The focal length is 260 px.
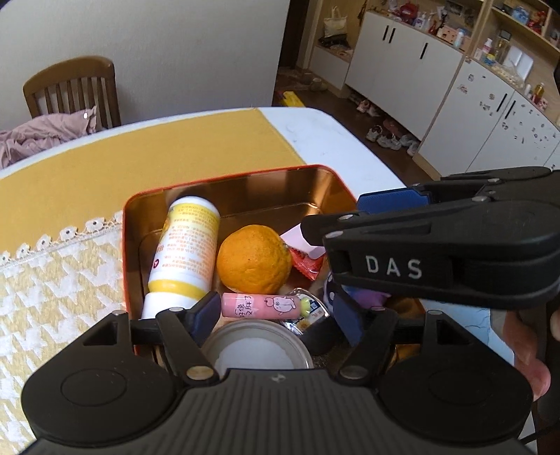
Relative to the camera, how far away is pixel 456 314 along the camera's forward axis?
0.231m

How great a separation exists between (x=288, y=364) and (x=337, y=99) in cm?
259.2

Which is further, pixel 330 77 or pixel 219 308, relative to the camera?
pixel 330 77

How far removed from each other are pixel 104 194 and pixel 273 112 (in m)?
0.292

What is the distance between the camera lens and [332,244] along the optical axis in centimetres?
9.8

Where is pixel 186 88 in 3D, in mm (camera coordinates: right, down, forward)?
(-375, -598, 917)

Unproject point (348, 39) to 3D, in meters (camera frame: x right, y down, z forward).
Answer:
(0.753, -2.067, 2.164)

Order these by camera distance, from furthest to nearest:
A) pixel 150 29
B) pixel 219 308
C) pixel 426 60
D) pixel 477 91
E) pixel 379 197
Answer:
pixel 426 60, pixel 477 91, pixel 150 29, pixel 379 197, pixel 219 308

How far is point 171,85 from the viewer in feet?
2.865

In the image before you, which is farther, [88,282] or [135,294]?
[88,282]

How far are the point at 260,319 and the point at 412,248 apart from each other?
124mm

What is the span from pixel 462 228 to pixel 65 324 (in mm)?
270

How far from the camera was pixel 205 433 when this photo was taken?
40mm

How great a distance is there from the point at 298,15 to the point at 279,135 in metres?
2.778

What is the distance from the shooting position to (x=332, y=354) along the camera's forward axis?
182mm

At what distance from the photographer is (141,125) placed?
335mm

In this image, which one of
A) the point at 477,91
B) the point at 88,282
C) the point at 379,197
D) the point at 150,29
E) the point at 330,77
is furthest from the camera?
the point at 330,77

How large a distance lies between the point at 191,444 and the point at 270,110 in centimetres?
44.9

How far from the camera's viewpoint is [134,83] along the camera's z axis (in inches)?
30.81

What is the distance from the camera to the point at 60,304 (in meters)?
0.170

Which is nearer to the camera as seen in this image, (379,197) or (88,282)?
(379,197)

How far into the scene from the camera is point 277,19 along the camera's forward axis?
824 millimetres

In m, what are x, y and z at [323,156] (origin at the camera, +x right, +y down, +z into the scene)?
(0.064, -0.107, 0.354)
